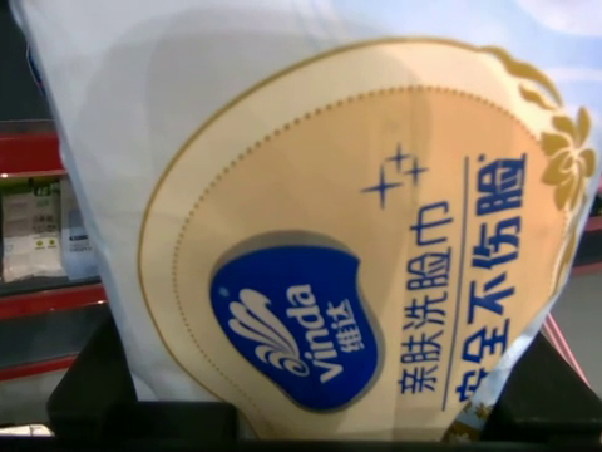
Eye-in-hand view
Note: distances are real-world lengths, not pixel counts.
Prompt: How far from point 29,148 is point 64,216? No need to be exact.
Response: 38 cm

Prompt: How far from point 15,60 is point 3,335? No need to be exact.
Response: 84 cm

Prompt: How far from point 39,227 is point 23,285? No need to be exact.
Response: 10 cm

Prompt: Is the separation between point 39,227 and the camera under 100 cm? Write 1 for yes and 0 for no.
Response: 1

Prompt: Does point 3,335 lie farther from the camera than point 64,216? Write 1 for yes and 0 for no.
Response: 1

